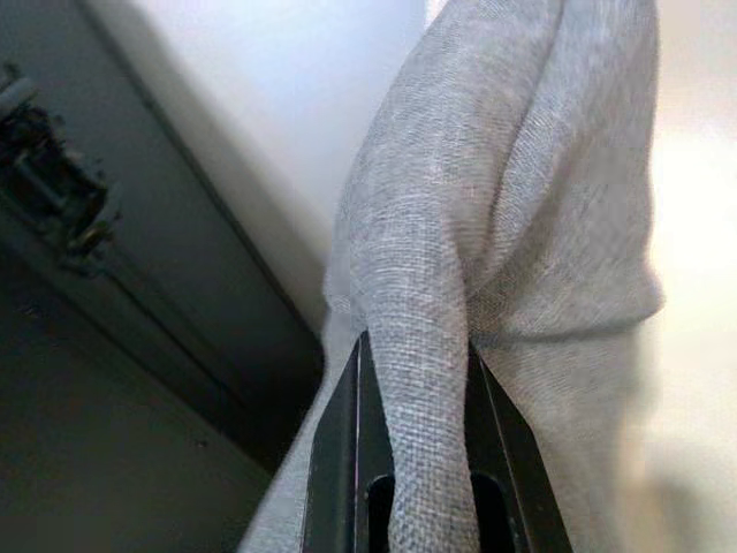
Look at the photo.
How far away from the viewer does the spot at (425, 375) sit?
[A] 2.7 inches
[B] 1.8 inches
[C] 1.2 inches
[A] 2.7 inches
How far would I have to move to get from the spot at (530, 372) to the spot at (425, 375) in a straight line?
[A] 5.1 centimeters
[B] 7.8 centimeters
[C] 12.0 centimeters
[A] 5.1 centimeters
